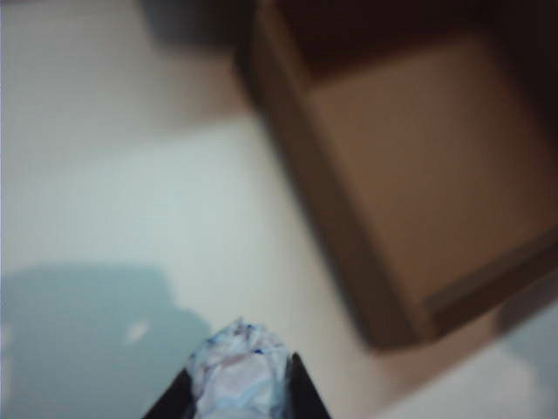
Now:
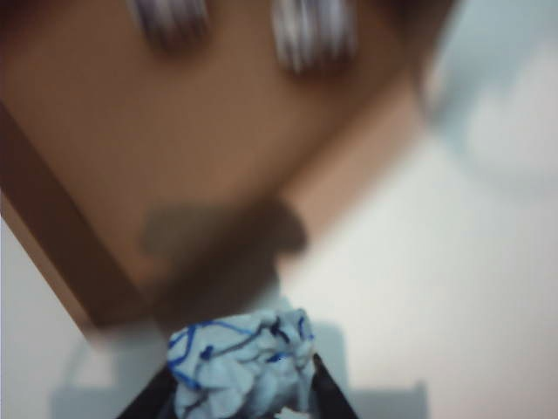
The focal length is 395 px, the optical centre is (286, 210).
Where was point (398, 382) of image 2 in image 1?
out of view
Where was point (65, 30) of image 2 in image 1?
[343, 93]
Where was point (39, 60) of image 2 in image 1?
[316, 107]
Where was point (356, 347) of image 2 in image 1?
out of view
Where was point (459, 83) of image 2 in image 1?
out of view
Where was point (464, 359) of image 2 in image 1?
out of view
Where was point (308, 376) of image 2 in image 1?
on the gripper
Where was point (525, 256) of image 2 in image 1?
out of view
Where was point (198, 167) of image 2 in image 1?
[429, 235]
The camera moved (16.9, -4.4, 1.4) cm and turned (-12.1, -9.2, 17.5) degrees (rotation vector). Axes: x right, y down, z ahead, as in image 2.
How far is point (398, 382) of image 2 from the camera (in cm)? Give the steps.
In image 1: out of view, so can't triangulate
Depth by eye ≈ 19.8 cm
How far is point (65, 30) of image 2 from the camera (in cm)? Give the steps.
In image 1: (343, 93)
Lens distortion: small
With the camera's turn undone = (343, 93) rotated by (12.1, 9.2, -17.5) degrees = (361, -34)
Parallax in x = 361 - 65 = 296 px
Pixels from centre = 361 - 286 = 75 px
Depth = (focal length * move right - pixels from centre * move ahead) / parallax = (395 * 16.9 - 75 * 1.4) / 296 = (6675.5 - 105) / 296 = 6570.5 / 296 = 22.2 cm
